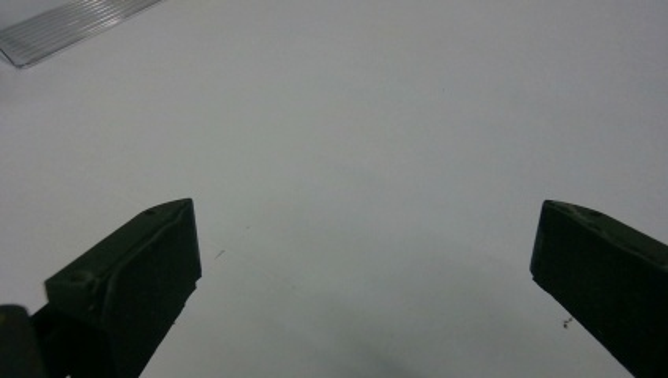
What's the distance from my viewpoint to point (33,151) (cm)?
22.6 cm.
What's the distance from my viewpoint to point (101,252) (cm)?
6.4 cm.
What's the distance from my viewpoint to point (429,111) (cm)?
22.8 cm.
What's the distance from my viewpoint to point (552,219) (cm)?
8.1 cm.
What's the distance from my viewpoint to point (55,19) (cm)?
34.9 cm.
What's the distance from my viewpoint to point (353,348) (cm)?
13.9 cm.
